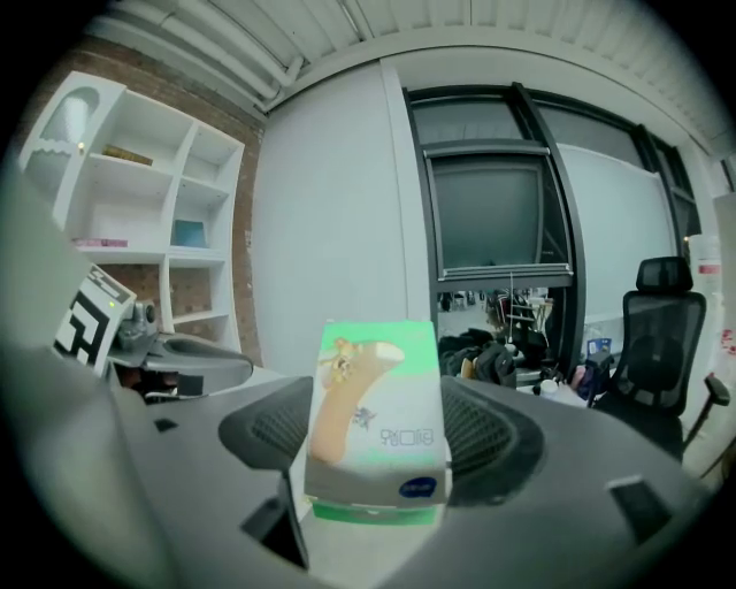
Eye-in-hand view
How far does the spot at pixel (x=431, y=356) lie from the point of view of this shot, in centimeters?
The picture puts the spot at pixel (x=431, y=356) at a depth of 10.6 centimeters.

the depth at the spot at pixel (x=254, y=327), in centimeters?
From where the picture was taken, the spot at pixel (x=254, y=327) is about 109.3 centimeters away.

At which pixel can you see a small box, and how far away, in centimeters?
(x=378, y=404), 9.5 centimeters

